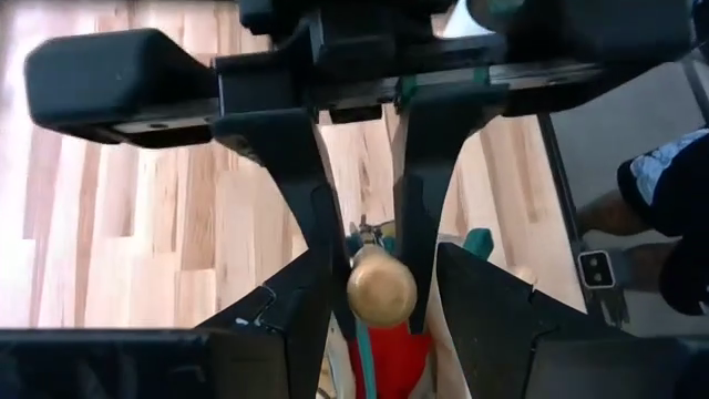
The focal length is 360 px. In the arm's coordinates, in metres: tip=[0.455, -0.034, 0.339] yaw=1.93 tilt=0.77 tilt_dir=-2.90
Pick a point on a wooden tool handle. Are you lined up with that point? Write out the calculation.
Wooden tool handle: pixel (380, 284)
Going straight down, the gripper lands at: (389, 265)
Gap right in the image ≈ -0.006 m
Gap up in the image ≈ -0.010 m
Image right, in the arm's axes = (cos(yaw), sin(yaw)) = (cos(1.93), sin(1.93)) = (-0.352, 0.936)
Image up, in the arm's axes = (-sin(yaw), cos(yaw)) = (-0.936, -0.352)
Move = gap right × image right + gap up × image up = -0.006 × (-0.352, 0.936) + (-0.010) × (-0.936, -0.352) = (0.011, -0.002) m
New position = tip + move = (0.455, -0.034) + (0.011, -0.002) = (0.466, -0.036) m
Length of the move = √(0.011² + (-0.002)²) = 0.011 m
Lined up (within 0.02 m)? 0.011 < 0.02, so yes
